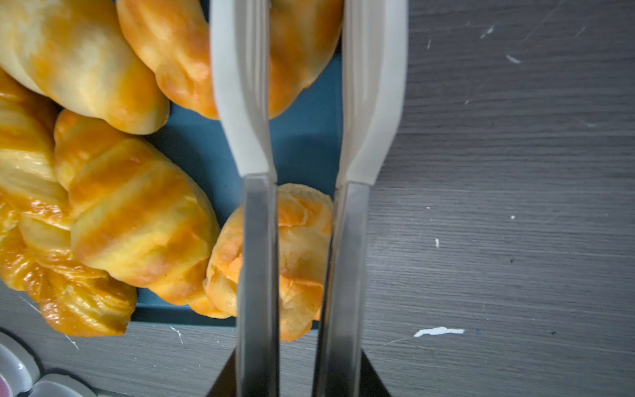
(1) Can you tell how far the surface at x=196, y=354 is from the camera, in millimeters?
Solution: 214mm
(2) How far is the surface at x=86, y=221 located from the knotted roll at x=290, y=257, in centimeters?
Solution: 10.7cm
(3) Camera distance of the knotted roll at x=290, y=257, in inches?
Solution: 4.2in
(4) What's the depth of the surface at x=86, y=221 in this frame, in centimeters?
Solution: 10.8cm
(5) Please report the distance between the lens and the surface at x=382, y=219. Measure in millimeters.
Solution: 153mm
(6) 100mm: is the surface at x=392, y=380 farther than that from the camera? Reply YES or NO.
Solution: YES
